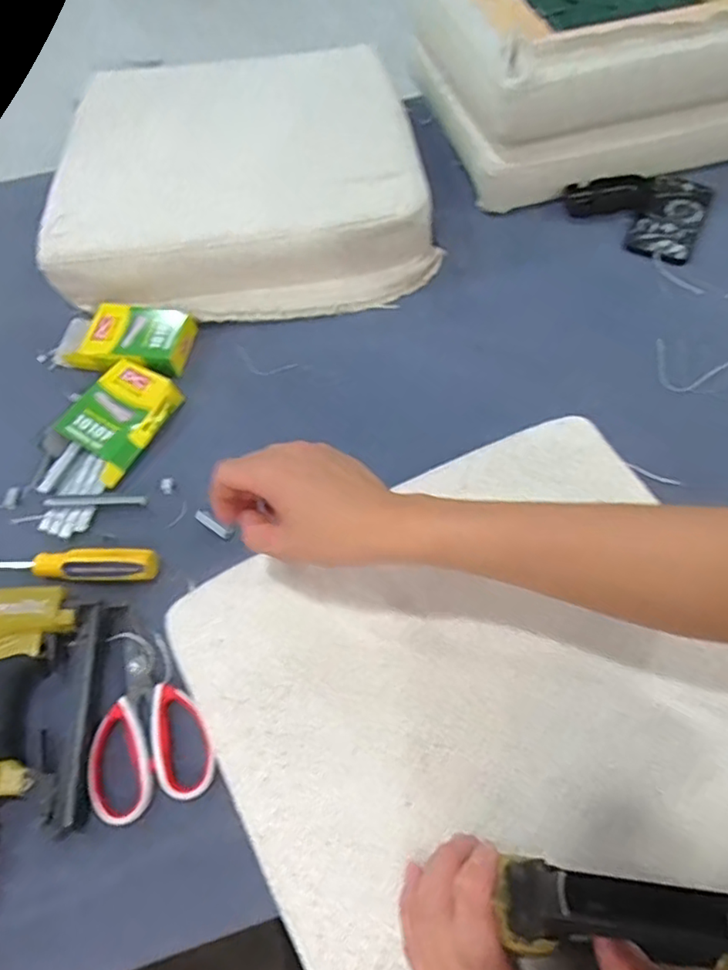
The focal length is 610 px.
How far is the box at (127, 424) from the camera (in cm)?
65.9
